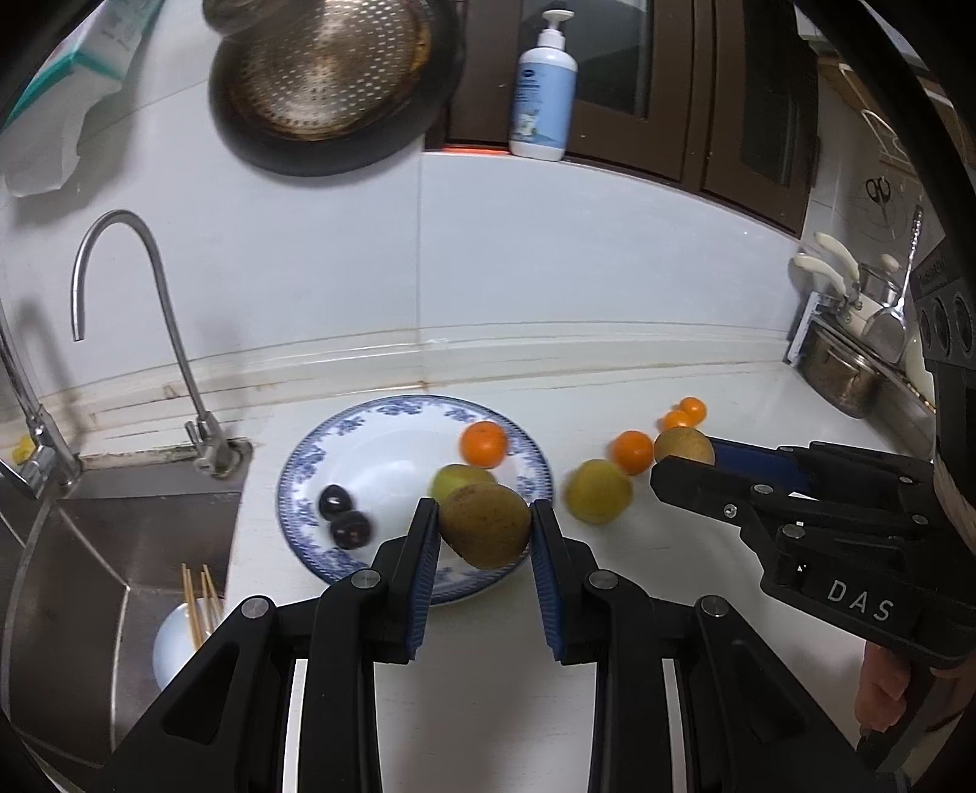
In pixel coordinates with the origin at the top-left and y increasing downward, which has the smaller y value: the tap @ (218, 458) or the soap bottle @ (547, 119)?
The soap bottle
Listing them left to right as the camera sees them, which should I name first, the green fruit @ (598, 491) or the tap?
The tap
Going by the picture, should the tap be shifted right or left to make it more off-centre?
Left
